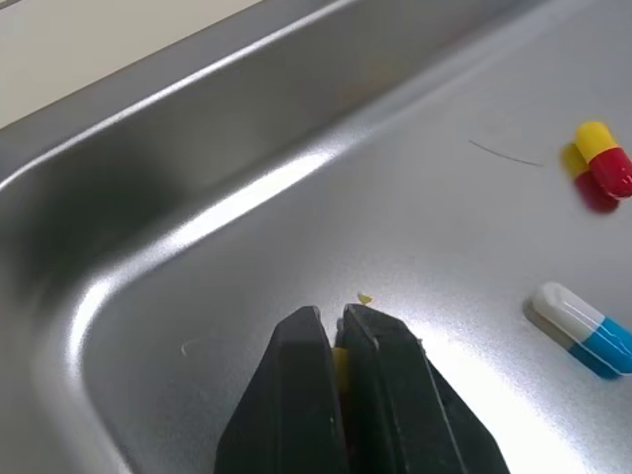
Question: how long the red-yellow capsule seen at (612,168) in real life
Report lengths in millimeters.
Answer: That's around 21mm.

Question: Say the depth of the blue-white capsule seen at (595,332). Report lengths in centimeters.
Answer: About 10cm.

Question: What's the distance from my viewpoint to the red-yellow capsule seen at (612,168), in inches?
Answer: Close to 5in.

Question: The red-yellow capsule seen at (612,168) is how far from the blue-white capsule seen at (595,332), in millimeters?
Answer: About 42mm.

